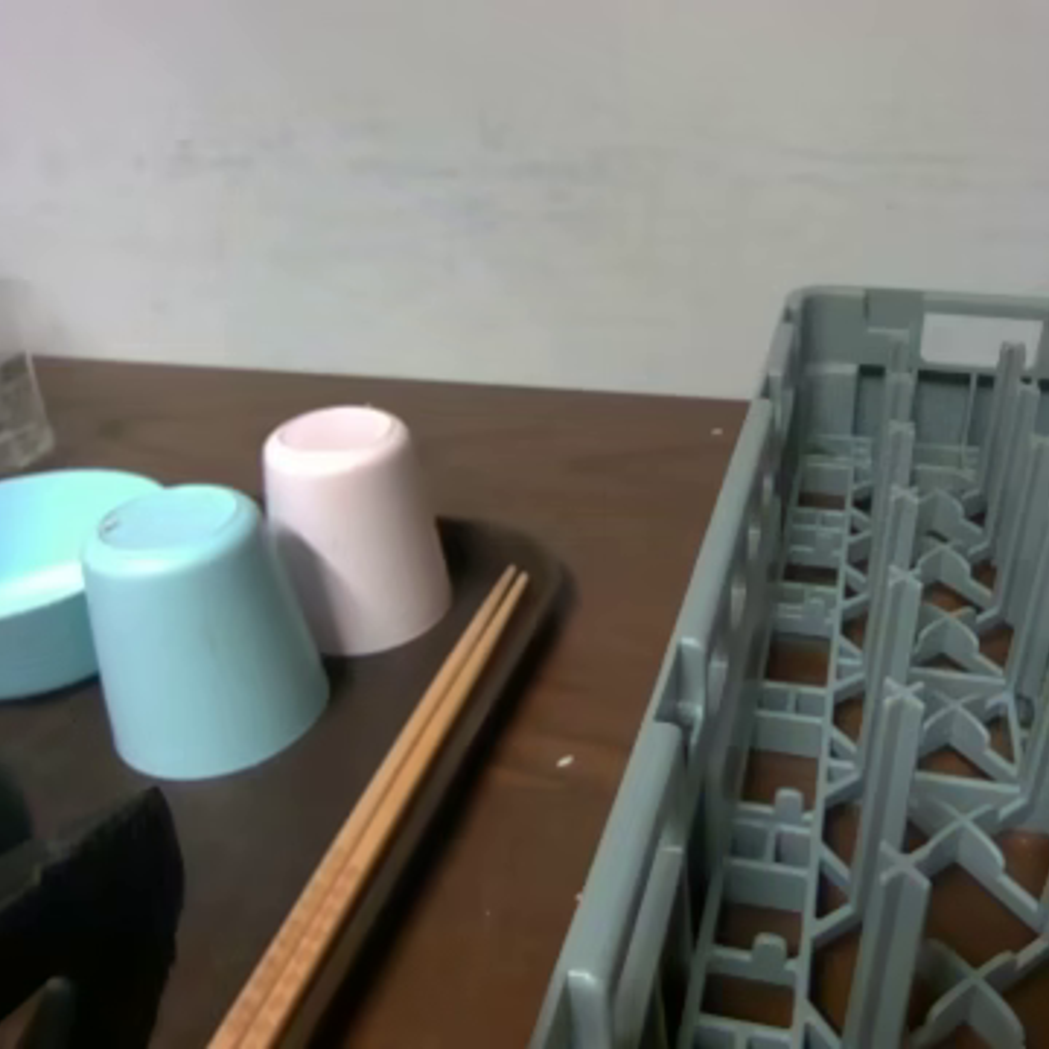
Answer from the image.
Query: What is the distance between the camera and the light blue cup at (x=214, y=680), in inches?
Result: Close to 12.3in.
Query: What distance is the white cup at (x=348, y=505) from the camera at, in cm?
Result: I'd say 35.8cm.
